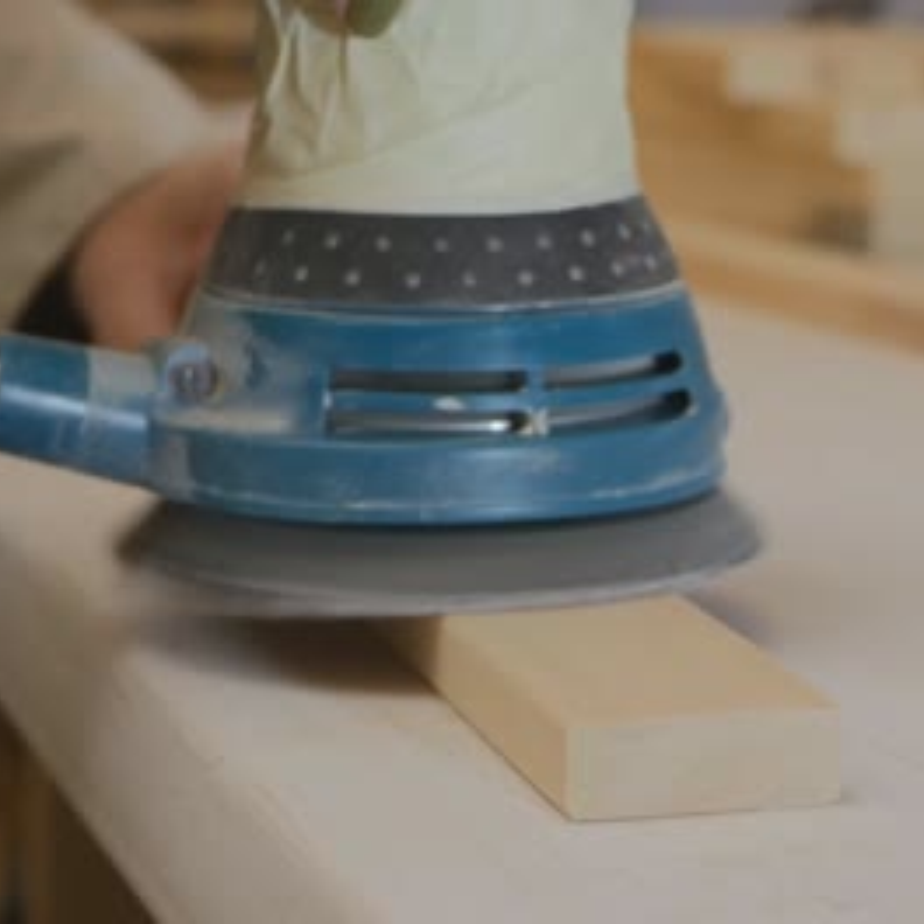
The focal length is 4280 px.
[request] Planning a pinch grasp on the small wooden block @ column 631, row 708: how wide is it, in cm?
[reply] 4.9 cm.
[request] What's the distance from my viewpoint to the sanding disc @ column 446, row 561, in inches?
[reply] 40.0 in.
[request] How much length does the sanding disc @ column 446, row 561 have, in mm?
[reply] 147 mm.
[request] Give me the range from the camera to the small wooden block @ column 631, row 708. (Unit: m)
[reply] 0.941 m.
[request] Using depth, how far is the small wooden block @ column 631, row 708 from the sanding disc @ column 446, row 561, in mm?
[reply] 92 mm.
